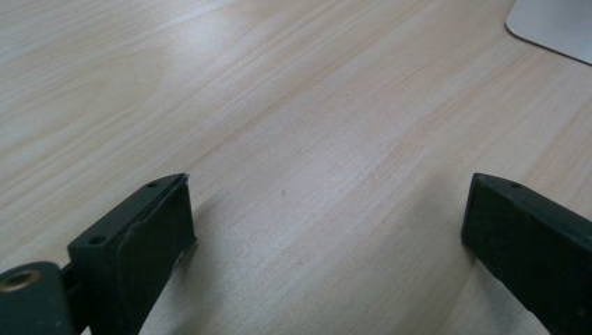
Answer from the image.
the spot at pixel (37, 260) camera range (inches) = 4
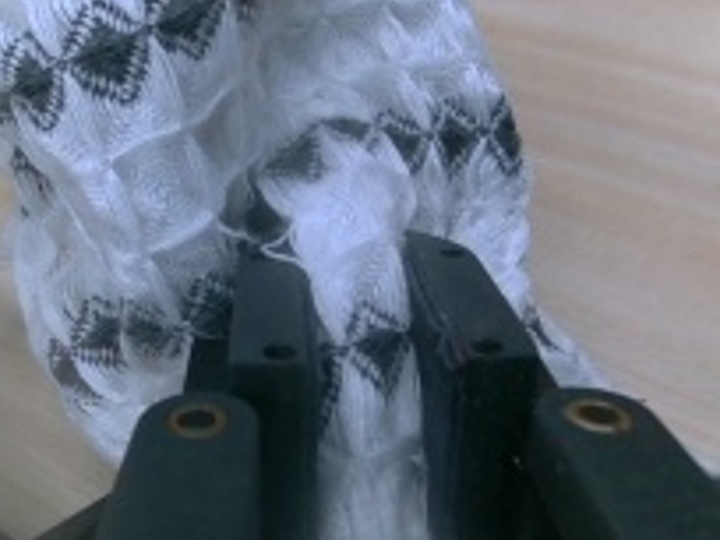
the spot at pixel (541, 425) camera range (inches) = 3
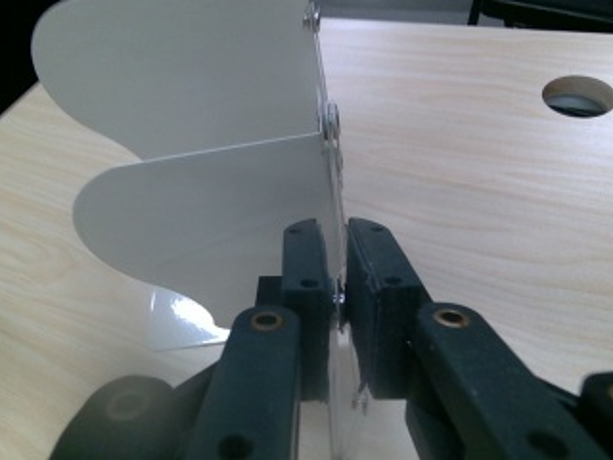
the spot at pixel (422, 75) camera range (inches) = 14
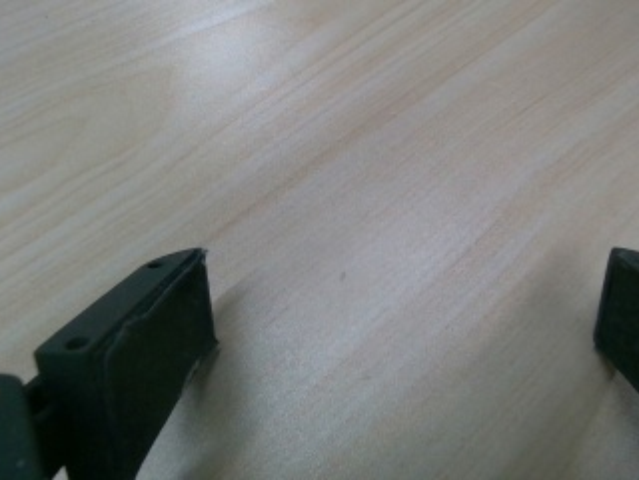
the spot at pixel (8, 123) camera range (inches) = 6
